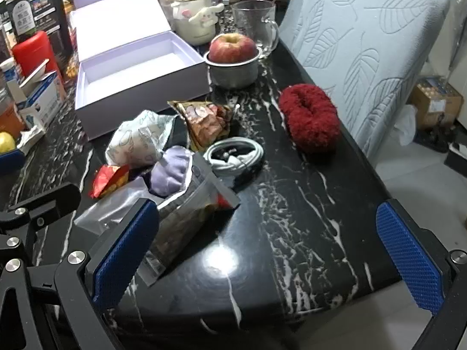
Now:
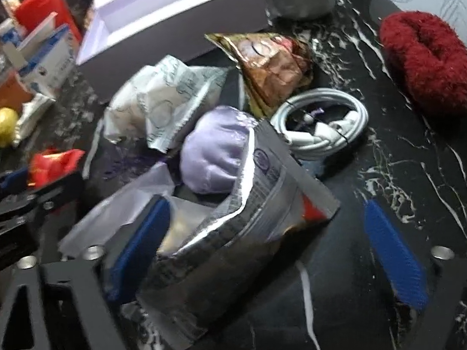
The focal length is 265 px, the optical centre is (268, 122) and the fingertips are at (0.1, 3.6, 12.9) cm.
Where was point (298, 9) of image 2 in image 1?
[229, 82]
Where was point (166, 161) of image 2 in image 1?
[142, 175]
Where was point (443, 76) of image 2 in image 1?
[309, 127]
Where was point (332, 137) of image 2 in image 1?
[237, 163]
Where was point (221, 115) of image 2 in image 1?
[176, 151]
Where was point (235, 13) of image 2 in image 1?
[186, 83]
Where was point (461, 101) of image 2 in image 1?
[322, 143]
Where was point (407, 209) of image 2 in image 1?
[283, 205]
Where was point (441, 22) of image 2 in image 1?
[319, 92]
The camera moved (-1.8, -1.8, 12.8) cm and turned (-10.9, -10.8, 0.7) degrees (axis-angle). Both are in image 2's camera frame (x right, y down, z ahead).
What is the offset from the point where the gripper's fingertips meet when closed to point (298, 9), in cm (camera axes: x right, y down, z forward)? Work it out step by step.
In image 1: (229, 82)
Lens distortion: too large to triangulate
Depth: about 27.3 cm
Right of the camera: about 3.3 cm
Down from the camera: about -12.4 cm
Offset = (right, down, depth) - fingertips = (3.3, -12.4, 27.3) - (0.1, 3.6, 12.9) = (3.2, -16.0, 14.4) cm
Between the fingers? no
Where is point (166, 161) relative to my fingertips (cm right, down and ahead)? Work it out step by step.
In image 1: (142, 175)
Lens distortion: too large to triangulate
Depth: about 17.3 cm
Right of the camera: about -7.1 cm
Down from the camera: about 2.7 cm
Offset = (right, down, depth) - fingertips = (-7.1, 2.7, 17.3) - (0.1, 3.6, 12.9) = (-7.2, -0.9, 4.4) cm
Between the fingers? no
